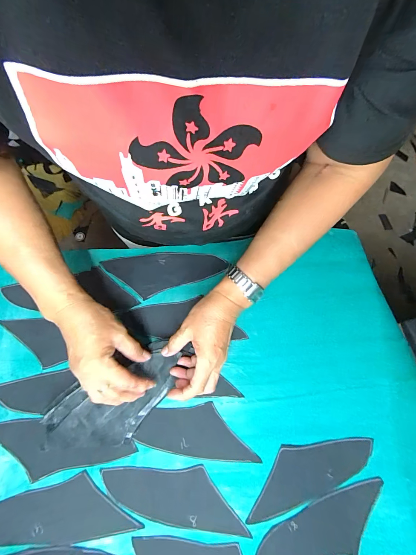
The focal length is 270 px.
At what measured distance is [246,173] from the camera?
22.1 cm

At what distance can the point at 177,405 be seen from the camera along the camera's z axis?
0.392 m

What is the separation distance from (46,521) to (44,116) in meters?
0.452

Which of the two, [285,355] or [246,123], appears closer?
[246,123]

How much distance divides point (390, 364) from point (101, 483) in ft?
1.463

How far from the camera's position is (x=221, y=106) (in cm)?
17.3

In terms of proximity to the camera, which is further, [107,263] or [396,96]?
[107,263]

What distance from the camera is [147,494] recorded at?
0.373m

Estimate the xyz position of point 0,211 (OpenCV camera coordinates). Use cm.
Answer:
(-21.6, -6.8, 28.4)

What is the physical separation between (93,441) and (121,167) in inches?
13.32

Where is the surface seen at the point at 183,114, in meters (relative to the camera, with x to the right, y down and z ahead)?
(-0.016, -0.105, 0.176)

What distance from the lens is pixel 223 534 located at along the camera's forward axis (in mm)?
354

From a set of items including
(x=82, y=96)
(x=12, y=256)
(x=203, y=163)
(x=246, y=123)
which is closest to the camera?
(x=82, y=96)

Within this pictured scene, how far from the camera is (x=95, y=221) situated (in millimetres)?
1225

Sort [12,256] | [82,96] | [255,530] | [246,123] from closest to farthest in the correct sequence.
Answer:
[82,96] < [246,123] < [12,256] < [255,530]

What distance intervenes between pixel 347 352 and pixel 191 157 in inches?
15.01

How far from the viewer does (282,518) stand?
357 millimetres

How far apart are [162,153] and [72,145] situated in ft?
0.197

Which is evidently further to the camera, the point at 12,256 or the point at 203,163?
the point at 12,256

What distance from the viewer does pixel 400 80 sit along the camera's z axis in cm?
18.5

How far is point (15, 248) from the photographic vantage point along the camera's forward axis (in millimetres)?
297

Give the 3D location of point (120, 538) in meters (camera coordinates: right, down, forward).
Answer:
(-0.111, 0.333, 0.348)

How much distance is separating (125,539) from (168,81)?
49.3 centimetres
